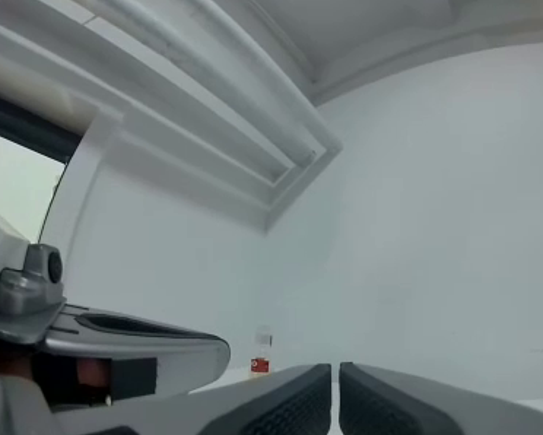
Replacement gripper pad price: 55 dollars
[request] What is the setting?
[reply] A plain white room indoors
[request] Estimate the distance from the camera to the red label seen at 260,364.
[reply] 452 millimeters
[request] How far is the red label seen at 260,364 from point 429,352?
[reply] 570 millimeters
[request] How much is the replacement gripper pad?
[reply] 55 dollars
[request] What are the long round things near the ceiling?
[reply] They are white pipes running along the wall.
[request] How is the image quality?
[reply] The image is rather soft and low in detail.
[request] What is the distance between the camera and point 478,307?
[reply] 464 millimeters
[request] depth from camera for point 269,283
[reply] 1226 millimeters
